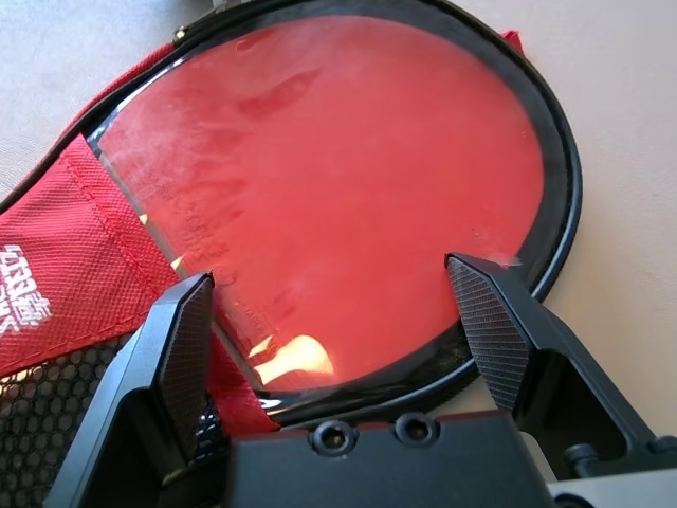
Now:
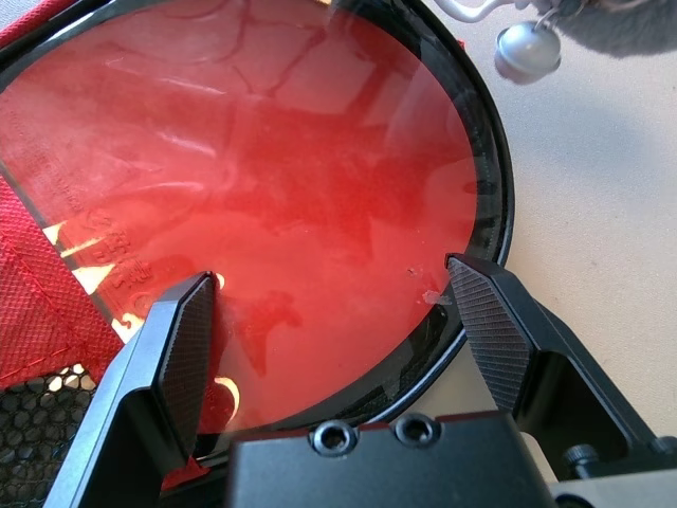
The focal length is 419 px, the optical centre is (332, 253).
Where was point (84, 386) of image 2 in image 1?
hidden
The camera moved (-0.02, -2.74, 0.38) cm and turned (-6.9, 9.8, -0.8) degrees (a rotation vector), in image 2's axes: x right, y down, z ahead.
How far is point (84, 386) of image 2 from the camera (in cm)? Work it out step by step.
Match in image 1: hidden, so can't triangulate
Depth ≈ 10.4 cm
